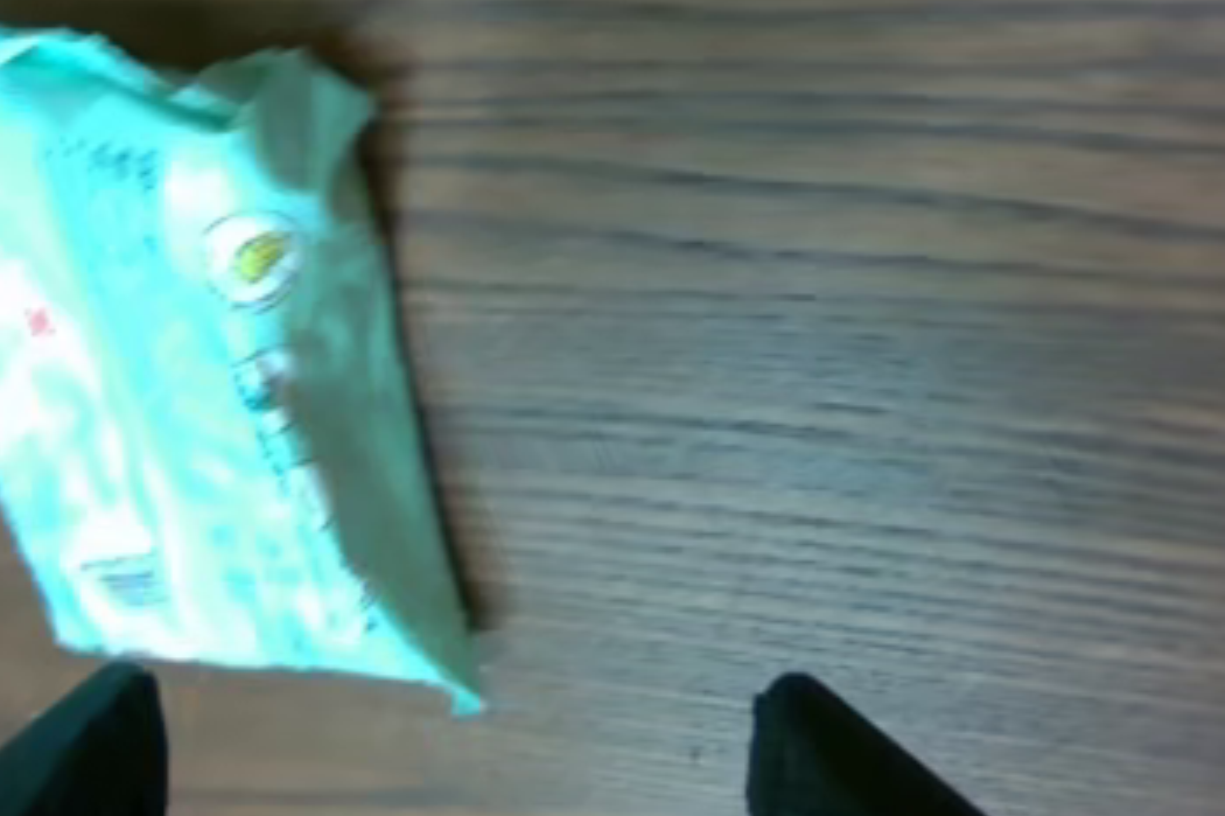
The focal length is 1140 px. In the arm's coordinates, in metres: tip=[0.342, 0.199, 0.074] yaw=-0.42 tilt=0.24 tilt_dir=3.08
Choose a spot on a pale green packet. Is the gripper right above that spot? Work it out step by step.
Pale green packet: at (117, 204)
Where the gripper would land: (596, 287)
Offset right in the picture: about -0.054 m
Offset up in the picture: about 0.021 m
Picture right, in the arm's axes = (cos(yaw), sin(yaw)) = (cos(-0.42), sin(-0.42)) = (0.913, -0.408)
Picture up, in the arm's axes = (-sin(yaw), cos(yaw)) = (0.408, 0.913)
Move = offset right * picture right + offset up * picture up = -0.054 * (0.913, -0.408) + 0.021 * (0.408, 0.913) = (-0.041, 0.041) m
New position = tip + move = (0.342, 0.199) + (-0.041, 0.041) = (0.301, 0.240) m
Distance to move = sqrt((-0.041)^2 + 0.041^2) = 0.058 m
Lined up (within 0.02 m)? 0.058 >= 0.02, so no
